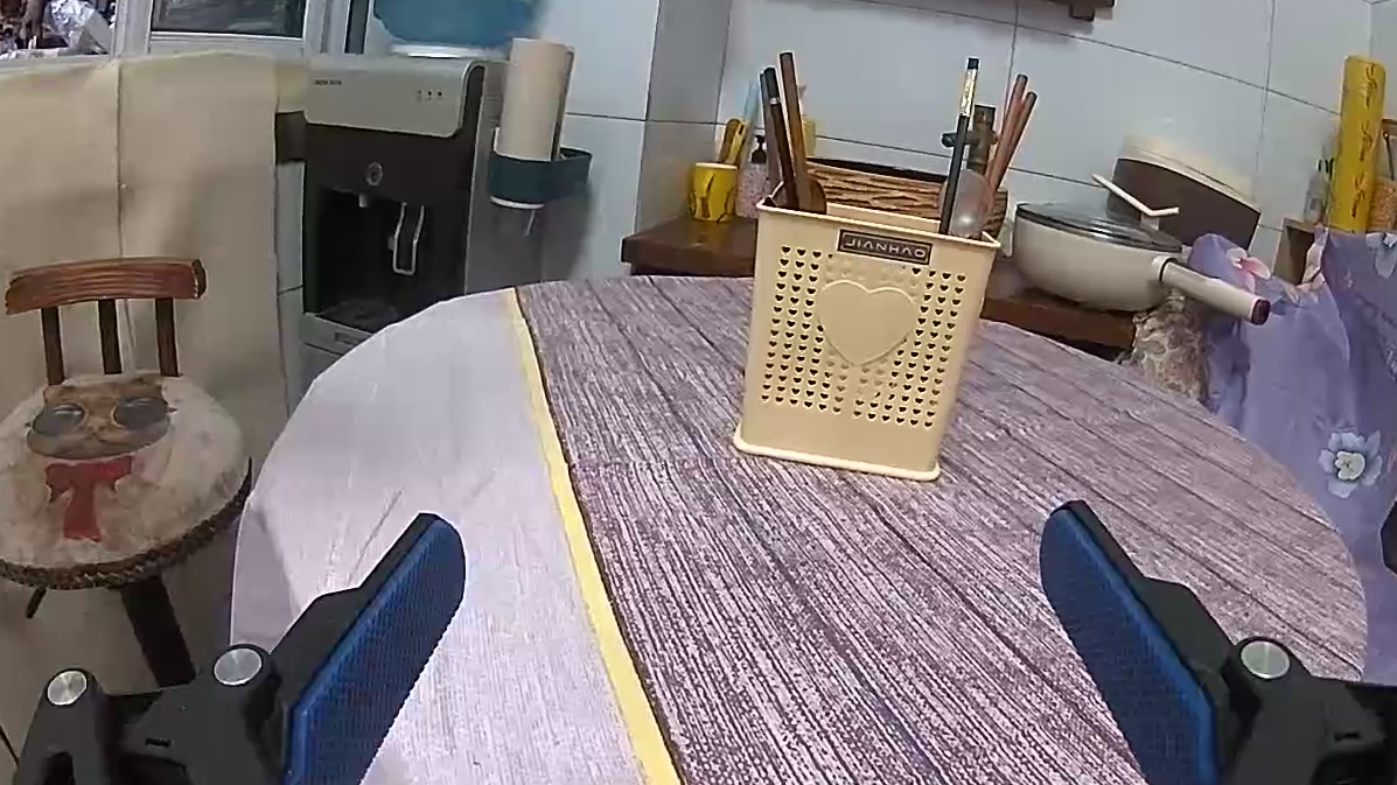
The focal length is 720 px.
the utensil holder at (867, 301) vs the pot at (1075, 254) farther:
The pot.
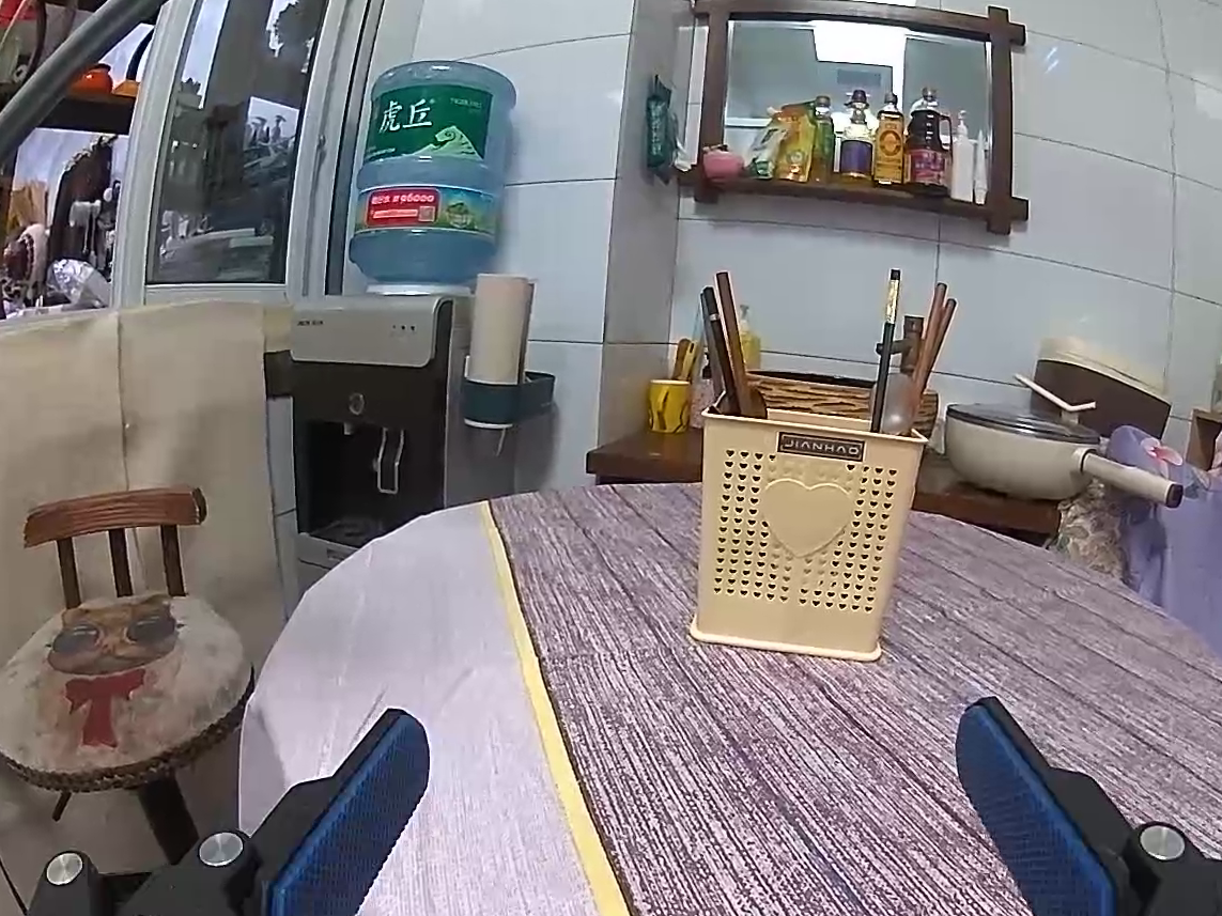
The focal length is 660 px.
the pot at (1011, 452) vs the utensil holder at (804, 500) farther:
The pot.
